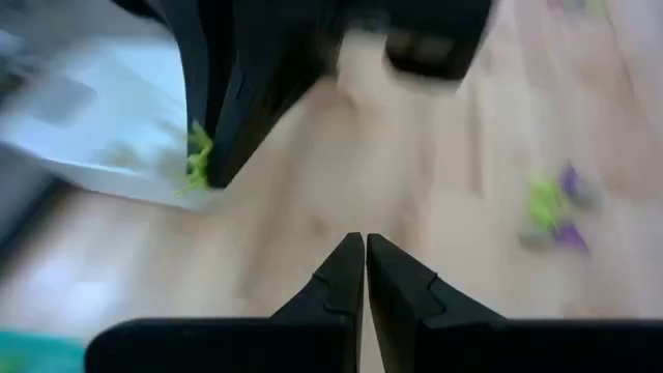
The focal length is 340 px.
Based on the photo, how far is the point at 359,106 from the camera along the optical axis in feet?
1.134

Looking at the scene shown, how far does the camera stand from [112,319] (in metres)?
0.252

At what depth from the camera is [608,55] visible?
32.9 centimetres

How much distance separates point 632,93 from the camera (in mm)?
297

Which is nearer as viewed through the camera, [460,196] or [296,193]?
[460,196]

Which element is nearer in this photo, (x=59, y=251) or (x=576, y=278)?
(x=576, y=278)

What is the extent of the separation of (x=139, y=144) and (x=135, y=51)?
9.5cm

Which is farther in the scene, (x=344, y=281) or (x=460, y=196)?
(x=460, y=196)

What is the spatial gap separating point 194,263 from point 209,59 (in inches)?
7.33

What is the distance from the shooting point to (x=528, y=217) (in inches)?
9.66

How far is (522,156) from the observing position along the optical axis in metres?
0.277

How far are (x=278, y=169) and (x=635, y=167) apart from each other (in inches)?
11.40

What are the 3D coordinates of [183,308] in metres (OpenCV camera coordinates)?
(-0.112, 0.088, 0.248)

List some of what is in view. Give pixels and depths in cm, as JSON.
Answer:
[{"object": "trinket", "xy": [197, 161], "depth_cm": 14.5}]

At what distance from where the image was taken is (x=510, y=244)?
0.237 metres

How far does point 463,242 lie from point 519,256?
1.47 inches

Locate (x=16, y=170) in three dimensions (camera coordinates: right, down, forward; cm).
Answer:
(-31.4, -1.9, 32.7)

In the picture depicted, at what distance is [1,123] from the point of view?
28.8 centimetres
